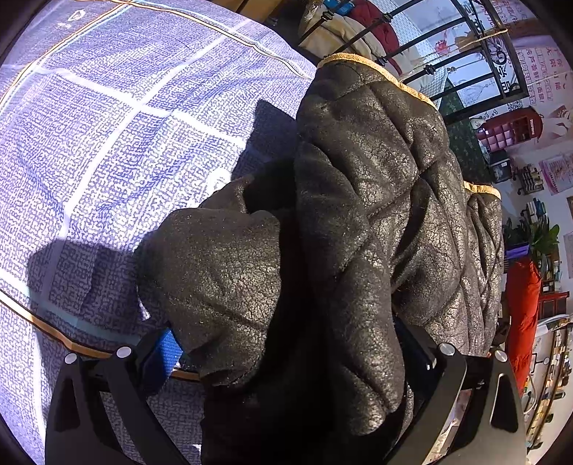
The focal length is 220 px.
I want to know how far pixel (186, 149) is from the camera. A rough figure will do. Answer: 148 mm
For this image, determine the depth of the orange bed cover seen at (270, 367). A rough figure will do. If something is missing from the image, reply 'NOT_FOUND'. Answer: NOT_FOUND
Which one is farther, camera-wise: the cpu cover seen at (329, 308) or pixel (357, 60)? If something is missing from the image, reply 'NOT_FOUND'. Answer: NOT_FOUND
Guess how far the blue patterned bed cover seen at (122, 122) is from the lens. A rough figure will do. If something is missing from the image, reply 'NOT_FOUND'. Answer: 119 mm
